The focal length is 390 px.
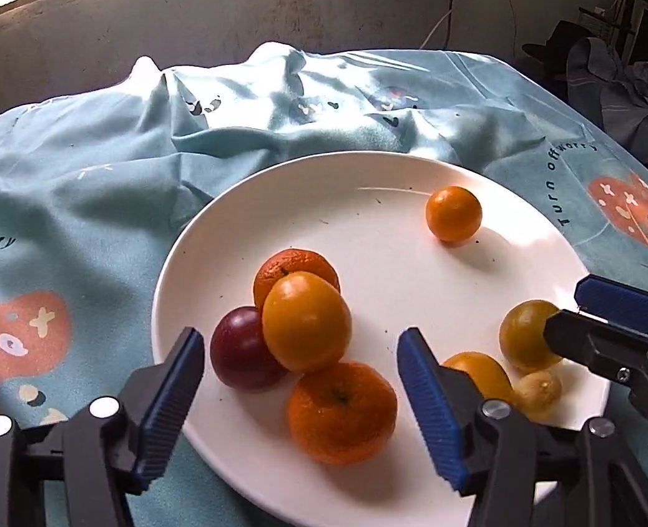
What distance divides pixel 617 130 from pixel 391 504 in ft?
3.317

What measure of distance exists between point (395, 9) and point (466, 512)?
43.03 inches

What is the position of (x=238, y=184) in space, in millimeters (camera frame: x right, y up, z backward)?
(-56, 52, -244)

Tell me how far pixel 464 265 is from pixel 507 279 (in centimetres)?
3.1

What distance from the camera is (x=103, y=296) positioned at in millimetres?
187

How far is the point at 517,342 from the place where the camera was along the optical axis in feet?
0.570

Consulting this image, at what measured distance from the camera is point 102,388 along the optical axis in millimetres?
160

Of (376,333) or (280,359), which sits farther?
(376,333)

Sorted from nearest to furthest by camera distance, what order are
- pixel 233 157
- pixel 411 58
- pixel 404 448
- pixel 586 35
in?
pixel 404 448 → pixel 233 157 → pixel 411 58 → pixel 586 35

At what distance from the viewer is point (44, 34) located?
1.986ft

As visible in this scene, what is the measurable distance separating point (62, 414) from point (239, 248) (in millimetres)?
141

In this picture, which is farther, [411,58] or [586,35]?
[586,35]

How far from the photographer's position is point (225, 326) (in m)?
0.165

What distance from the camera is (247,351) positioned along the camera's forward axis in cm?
16.2

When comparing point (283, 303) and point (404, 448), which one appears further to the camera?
point (404, 448)

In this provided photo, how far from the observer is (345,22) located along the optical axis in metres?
0.866

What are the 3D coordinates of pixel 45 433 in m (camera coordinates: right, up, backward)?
(-0.062, -0.041, -0.064)

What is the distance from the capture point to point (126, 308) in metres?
0.183

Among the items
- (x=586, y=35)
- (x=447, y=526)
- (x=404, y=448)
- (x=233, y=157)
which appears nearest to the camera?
(x=447, y=526)

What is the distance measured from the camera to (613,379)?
0.099 meters

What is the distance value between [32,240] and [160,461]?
0.716ft

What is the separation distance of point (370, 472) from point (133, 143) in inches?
13.34

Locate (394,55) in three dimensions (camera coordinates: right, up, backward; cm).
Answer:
(10.7, 29.9, -49.1)
